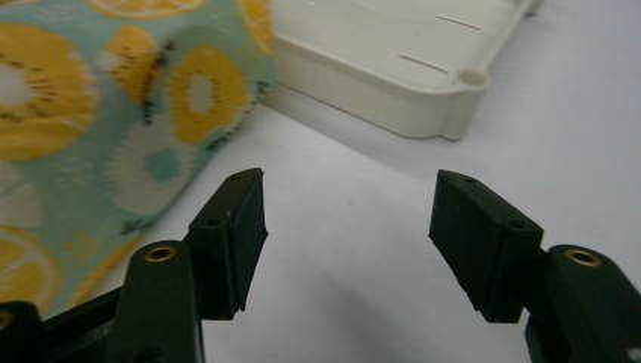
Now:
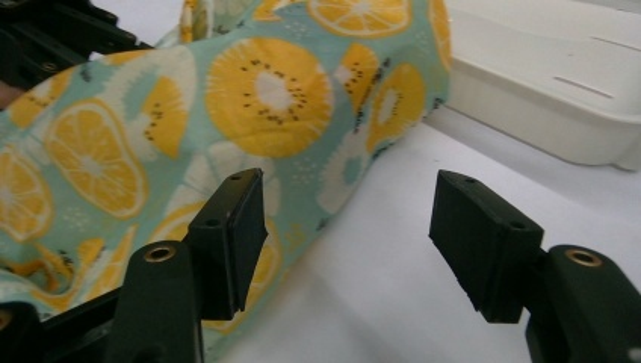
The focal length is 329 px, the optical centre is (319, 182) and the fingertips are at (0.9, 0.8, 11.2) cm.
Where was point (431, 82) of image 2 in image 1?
[247, 65]
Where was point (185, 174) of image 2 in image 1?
out of view
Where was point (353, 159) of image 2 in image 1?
[157, 153]
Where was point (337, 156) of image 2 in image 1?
[127, 152]
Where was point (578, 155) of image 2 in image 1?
[408, 129]
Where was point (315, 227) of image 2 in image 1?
[118, 232]
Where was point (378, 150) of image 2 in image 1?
[214, 141]
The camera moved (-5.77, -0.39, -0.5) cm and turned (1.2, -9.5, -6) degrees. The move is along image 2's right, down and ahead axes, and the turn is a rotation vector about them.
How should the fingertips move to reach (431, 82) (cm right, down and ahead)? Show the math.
Match in image 1: (247, 65)
Lens distortion: small
Without the rotation = (247, 65) rotated by (-1.2, 9.5, 6) degrees = (315, 71)
Parallax in x = 315 - 431 = -116 px
Pixels from centre = 315 - 319 = -4 px
Depth = (focal length * move right - pixels from centre * move ahead) / parallax = (329 * (-5.77) - (-4) * (-0.5)) / (-116) = (-1898.33 - 2) / (-116) = -1900.33 / (-116) = 16.4 cm
Right of the camera = (x - centre x) * depth / focal length = (431 - 319) * 16.4 / 329 = 5.6 cm
Down from the camera = (y - centre y) * depth / focal length = (82 - 182) * 16.4 / 329 = -5.0 cm
From the fingertips = (right, down, depth) - fingertips = (5.6, -5.0, 16.4) - (0.9, 0.8, 11.2) = (4.7, -5.8, 5.2) cm
Would closing now pinch that exact spot? no
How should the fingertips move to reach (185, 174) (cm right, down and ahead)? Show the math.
Match in image 1: out of view, so can't triangulate
Depth by eye: about 13.7 cm
Right of the camera = (x - centre x) * depth / focal length = (185 - 319) * 13.7 / 329 = -5.6 cm
Down from the camera = (y - centre y) * depth / focal length = (174 - 182) * 13.7 / 329 = -0.3 cm
From the fingertips = (right, down, depth) - fingertips = (-5.6, -0.3, 13.7) - (0.9, 0.8, 11.2) = (-6.5, -1.1, 2.5) cm
Would closing now pinch that exact spot? no
